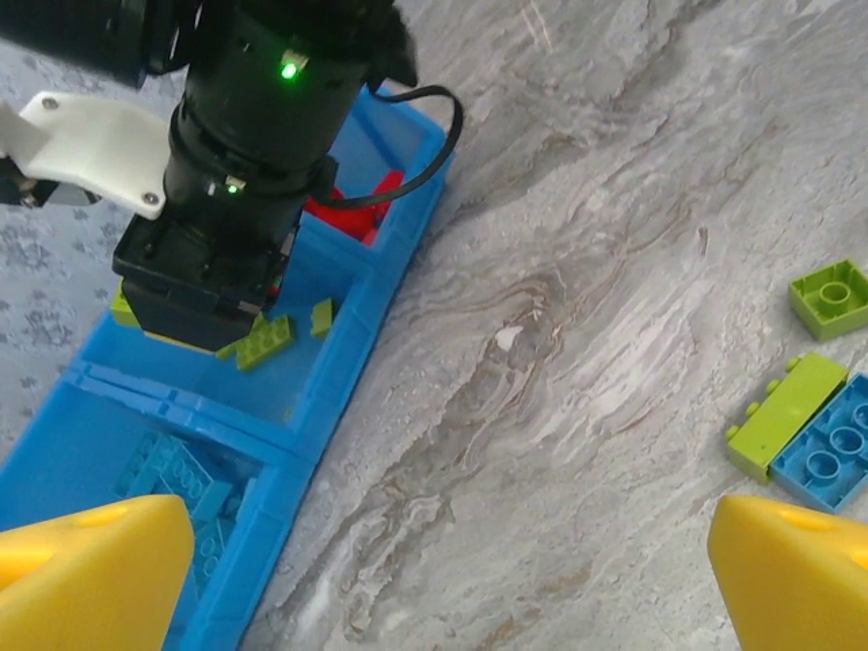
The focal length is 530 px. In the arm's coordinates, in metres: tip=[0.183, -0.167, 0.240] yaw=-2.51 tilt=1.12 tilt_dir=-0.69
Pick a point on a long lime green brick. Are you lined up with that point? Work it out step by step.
Long lime green brick: at (784, 415)
Spot straight below the gripper: (666, 634)
Error right in the image: about 0.079 m
Error up in the image: about 0.086 m
Image right, in the arm's axes = (cos(yaw), sin(yaw)) = (cos(-2.51), sin(-2.51)) = (-0.807, -0.590)
Image up, in the arm's axes = (-sin(yaw), cos(yaw)) = (0.590, -0.807)
Move = error right * image right + error up * image up = 0.079 * (-0.807, -0.590) + 0.086 * (0.590, -0.807) = (-0.013, -0.116) m
New position = tip + move = (0.183, -0.167) + (-0.013, -0.116) = (0.170, -0.283) m
Distance to move = sqrt((-0.013)^2 + (-0.116)^2) = 0.117 m
Lined up (within 0.02 m)? 0.117 >= 0.02, so no
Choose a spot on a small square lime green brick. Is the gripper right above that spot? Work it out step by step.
Small square lime green brick: at (829, 296)
Spot straight below the gripper: (666, 634)
Error right in the image: about 0.124 m
Error up in the image: about 0.154 m
Image right, in the arm's axes = (cos(yaw), sin(yaw)) = (cos(-2.51), sin(-2.51)) = (-0.807, -0.590)
Image up, in the arm's axes = (-sin(yaw), cos(yaw)) = (0.590, -0.807)
Move = error right * image right + error up * image up = 0.124 * (-0.807, -0.590) + 0.154 * (0.590, -0.807) = (-0.009, -0.197) m
New position = tip + move = (0.183, -0.167) + (-0.009, -0.197) = (0.174, -0.364) m
Distance to move = sqrt((-0.009)^2 + (-0.197)^2) = 0.197 m
Lined up (within 0.02 m)? 0.197 >= 0.02, so no
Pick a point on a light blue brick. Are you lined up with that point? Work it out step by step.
Light blue brick: at (829, 449)
Spot straight below the gripper: (666, 634)
Error right in the image: about 0.093 m
Error up in the image: about 0.070 m
Image right, in the arm's axes = (cos(yaw), sin(yaw)) = (cos(-2.51), sin(-2.51)) = (-0.807, -0.590)
Image up, in the arm's axes = (-sin(yaw), cos(yaw)) = (0.590, -0.807)
Move = error right * image right + error up * image up = 0.093 * (-0.807, -0.590) + 0.070 * (0.590, -0.807) = (-0.034, -0.111) m
New position = tip + move = (0.183, -0.167) + (-0.034, -0.111) = (0.149, -0.278) m
Distance to move = sqrt((-0.034)^2 + (-0.111)^2) = 0.116 m
Lined up (within 0.02 m)? 0.116 >= 0.02, so no
